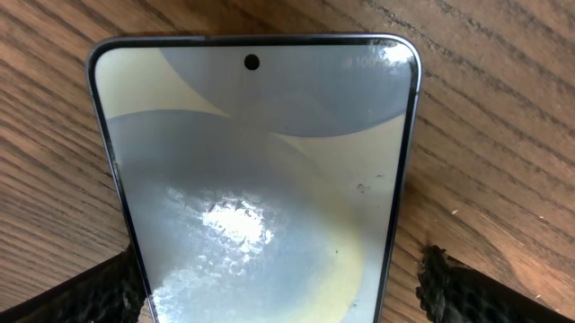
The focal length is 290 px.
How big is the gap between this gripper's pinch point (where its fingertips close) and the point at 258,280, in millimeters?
10

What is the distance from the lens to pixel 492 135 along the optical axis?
0.084m

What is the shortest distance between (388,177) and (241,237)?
1.86 inches

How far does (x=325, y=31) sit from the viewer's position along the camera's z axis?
71mm

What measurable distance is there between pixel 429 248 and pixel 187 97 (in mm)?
90

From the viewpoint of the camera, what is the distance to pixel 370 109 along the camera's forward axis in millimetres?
76

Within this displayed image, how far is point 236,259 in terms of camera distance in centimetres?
9.2

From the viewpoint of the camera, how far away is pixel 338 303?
0.331 feet

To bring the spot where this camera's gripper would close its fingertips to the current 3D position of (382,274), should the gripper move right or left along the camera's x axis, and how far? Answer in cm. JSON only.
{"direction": "right", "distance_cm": 3.2}

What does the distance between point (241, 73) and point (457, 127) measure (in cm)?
6.2

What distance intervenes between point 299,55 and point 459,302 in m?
0.079

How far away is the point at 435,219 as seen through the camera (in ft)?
0.308

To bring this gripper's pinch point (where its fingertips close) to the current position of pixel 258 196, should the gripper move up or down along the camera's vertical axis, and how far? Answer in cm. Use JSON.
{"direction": "up", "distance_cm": 2.4}

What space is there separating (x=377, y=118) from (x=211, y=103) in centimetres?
4.3

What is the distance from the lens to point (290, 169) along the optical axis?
8.1 cm

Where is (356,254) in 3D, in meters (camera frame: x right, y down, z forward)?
(0.022, 0.030, 0.093)

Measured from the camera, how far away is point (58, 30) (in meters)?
0.070

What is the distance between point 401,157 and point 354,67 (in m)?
0.028

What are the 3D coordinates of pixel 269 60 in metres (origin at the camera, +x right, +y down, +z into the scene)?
(-0.005, -0.025, 0.071)

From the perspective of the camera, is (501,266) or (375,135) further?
(501,266)

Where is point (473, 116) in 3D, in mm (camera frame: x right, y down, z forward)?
(52, -13, 81)

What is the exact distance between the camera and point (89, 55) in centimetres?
7.2

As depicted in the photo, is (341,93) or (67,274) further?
(67,274)

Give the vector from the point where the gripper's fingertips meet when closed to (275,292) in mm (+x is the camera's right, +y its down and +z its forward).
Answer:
(-3, 10, 3)

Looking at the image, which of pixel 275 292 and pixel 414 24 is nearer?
pixel 414 24
